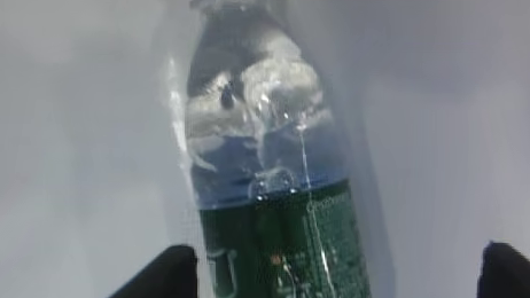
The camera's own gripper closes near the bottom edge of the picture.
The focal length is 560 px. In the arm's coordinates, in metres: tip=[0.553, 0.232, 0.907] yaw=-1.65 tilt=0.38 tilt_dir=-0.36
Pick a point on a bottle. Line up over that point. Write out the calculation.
Bottle: at (271, 174)
Going straight down, the gripper lands at: (309, 220)
Offset right in the image ~ -0.014 m
Offset up in the image ~ 0.017 m
Image right, in the arm's axes = (cos(yaw), sin(yaw)) = (cos(-1.65), sin(-1.65)) = (-0.079, -0.997)
Image up, in the arm's axes = (-sin(yaw), cos(yaw)) = (0.997, -0.079)
Move = offset right * image right + offset up * image up = -0.014 * (-0.079, -0.997) + 0.017 * (0.997, -0.079) = (0.018, 0.013) m
Goal = tip + move = (0.553, 0.232) + (0.018, 0.013) = (0.571, 0.245) m
Length of the move = sqrt(0.018**2 + 0.013**2) = 0.022 m
Already lined up (within 0.02 m)? 0.022 >= 0.02, so no
